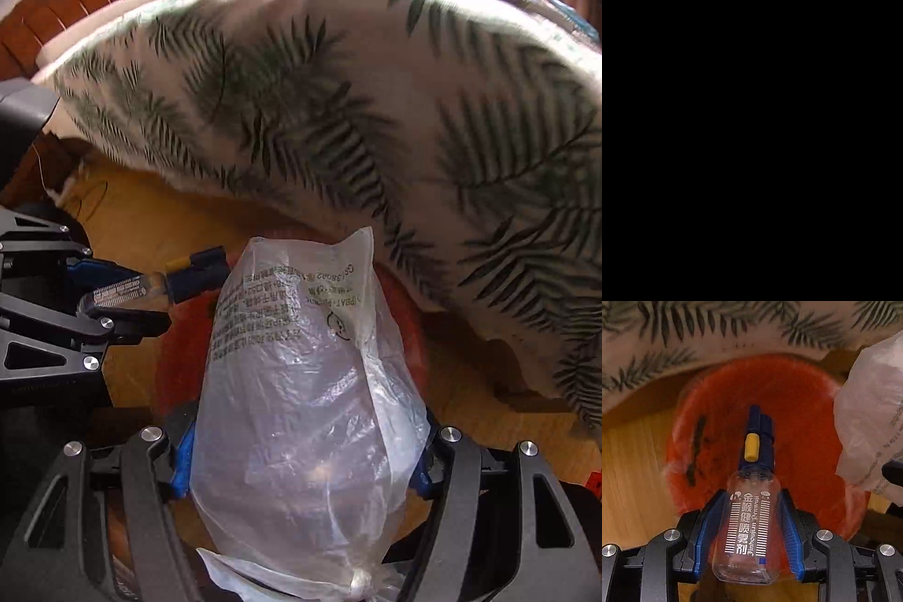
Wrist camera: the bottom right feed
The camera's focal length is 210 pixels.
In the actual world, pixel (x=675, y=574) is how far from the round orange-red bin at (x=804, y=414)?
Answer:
13 inches
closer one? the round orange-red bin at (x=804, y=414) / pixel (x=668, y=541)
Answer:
pixel (x=668, y=541)
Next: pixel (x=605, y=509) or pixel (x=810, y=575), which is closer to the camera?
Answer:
pixel (x=810, y=575)
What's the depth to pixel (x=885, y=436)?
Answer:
4 inches
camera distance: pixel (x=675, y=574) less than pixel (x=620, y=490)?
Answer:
yes
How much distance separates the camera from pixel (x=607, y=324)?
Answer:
4 inches
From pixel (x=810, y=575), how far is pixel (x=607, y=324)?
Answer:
7 inches
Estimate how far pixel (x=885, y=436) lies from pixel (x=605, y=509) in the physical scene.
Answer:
26 inches
